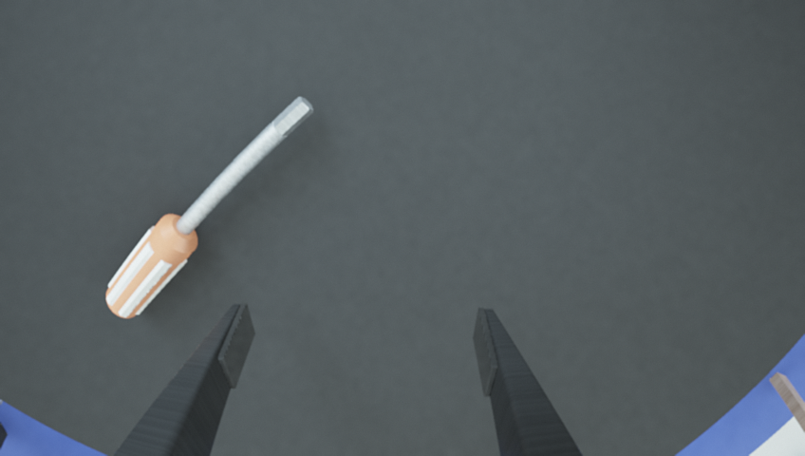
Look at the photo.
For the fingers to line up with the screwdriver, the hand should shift 5.5 cm to the left.
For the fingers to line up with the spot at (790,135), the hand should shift 18.3 cm to the right.
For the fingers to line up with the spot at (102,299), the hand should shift 11.3 cm to the left.
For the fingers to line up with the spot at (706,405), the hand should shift 24.7 cm to the right.
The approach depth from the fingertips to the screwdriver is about 0.9 cm.
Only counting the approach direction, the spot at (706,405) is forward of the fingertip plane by 4.3 cm.
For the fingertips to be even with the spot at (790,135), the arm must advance 3.3 cm.
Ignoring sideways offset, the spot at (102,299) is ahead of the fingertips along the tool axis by 1.7 cm.
